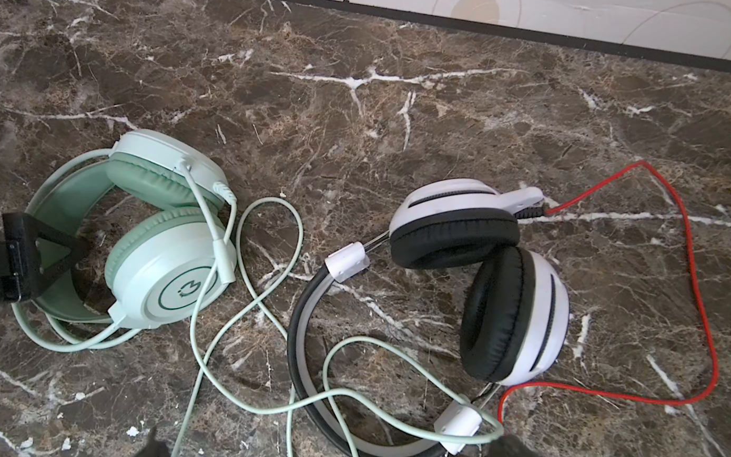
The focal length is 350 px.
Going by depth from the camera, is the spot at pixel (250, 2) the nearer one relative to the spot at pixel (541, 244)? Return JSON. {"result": false}
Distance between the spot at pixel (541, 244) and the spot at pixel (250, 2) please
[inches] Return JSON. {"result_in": 17.2}
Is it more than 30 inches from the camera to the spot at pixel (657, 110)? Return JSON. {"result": false}
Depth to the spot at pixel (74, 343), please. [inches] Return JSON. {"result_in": 11.9}
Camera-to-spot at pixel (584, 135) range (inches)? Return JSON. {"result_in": 15.6}
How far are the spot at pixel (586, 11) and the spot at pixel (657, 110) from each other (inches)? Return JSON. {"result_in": 5.2}
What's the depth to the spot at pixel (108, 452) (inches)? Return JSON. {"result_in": 11.2}
